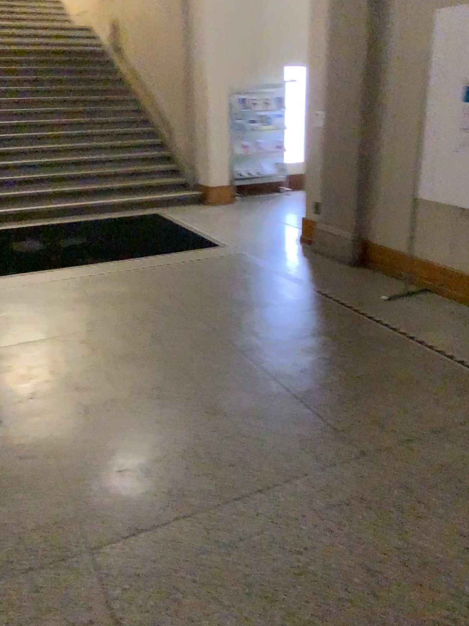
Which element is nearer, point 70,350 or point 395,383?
point 395,383

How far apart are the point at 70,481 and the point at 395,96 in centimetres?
379

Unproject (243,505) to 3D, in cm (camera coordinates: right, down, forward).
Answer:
(4, 74, 221)

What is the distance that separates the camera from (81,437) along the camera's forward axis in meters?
2.66

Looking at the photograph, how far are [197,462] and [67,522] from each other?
23.4 inches

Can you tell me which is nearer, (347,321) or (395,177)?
(347,321)

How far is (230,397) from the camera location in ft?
9.84

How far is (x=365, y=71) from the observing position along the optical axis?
4.76 metres

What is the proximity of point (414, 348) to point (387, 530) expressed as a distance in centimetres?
163

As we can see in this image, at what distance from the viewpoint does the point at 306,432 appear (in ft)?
8.79

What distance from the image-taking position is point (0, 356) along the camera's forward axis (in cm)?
351

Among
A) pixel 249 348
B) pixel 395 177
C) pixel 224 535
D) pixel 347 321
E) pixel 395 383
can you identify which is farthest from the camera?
pixel 395 177

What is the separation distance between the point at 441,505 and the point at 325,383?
3.39 ft

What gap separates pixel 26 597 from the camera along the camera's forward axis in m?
1.82

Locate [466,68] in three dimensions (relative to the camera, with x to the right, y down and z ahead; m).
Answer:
(1.43, -1.51, 3.55)

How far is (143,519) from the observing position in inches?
84.7

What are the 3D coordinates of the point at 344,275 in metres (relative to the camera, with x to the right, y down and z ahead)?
(0.94, -0.32, 4.94)

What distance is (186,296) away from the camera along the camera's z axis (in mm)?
4461

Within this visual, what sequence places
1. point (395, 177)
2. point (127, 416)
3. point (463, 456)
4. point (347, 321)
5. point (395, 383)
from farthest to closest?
point (395, 177), point (347, 321), point (395, 383), point (127, 416), point (463, 456)

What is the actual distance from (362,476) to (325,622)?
741 mm

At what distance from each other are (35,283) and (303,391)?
284 cm

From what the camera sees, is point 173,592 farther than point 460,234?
No

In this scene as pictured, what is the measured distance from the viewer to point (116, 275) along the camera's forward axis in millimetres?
4993
